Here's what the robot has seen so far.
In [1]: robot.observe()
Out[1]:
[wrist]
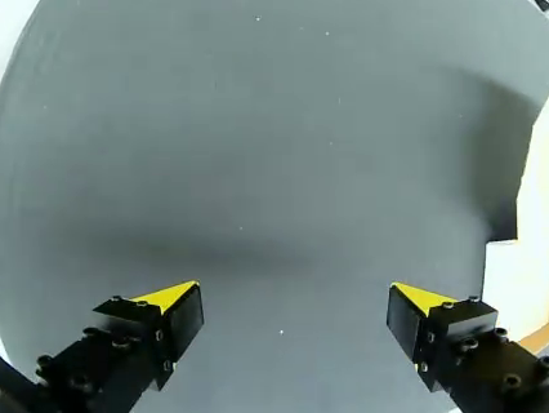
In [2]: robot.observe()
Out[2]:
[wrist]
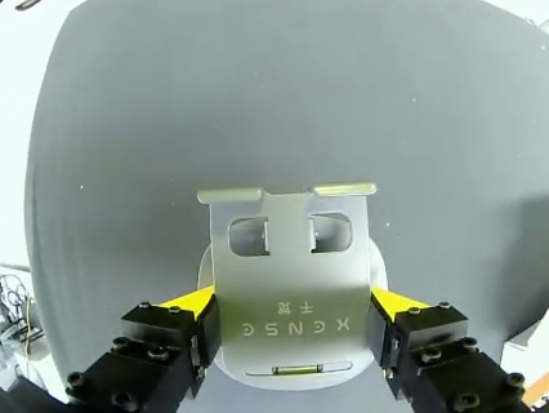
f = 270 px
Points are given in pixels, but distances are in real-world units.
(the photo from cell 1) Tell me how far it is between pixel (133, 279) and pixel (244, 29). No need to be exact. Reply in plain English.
They're about 9 inches apart.
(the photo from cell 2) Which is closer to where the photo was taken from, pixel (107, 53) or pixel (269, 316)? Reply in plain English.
Pixel (269, 316).
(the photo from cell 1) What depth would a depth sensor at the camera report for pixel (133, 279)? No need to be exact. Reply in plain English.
Pixel (133, 279) sits about 7 inches away.
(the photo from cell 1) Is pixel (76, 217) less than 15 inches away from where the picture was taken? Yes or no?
Yes
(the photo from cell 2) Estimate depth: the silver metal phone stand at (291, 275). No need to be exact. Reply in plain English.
It's 4 inches away.
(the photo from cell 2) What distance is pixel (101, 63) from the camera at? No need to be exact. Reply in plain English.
Close to 8 inches.
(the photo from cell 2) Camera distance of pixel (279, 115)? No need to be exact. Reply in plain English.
Estimated at 8 inches.
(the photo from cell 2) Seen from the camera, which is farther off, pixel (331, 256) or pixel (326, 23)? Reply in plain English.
Pixel (326, 23) is the farther one.
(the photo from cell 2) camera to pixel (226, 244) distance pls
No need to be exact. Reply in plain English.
Pixel (226, 244) sits about 4 inches away.
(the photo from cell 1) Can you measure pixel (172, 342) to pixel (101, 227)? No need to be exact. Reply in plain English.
About 6 inches apart.
